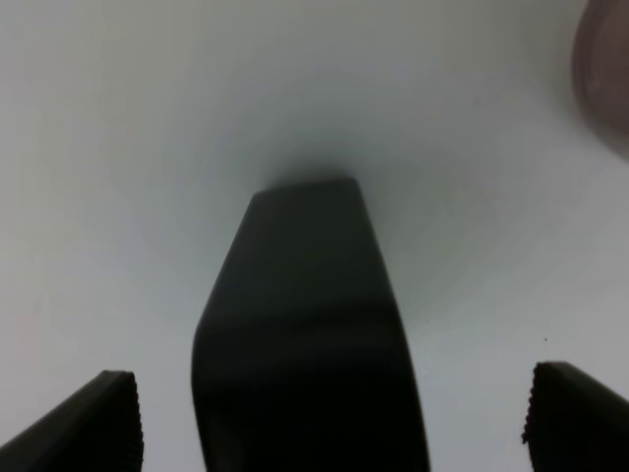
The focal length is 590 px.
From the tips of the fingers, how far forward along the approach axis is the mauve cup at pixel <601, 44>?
approximately 0.059m
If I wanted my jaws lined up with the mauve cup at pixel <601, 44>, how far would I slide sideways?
0.069m to the right
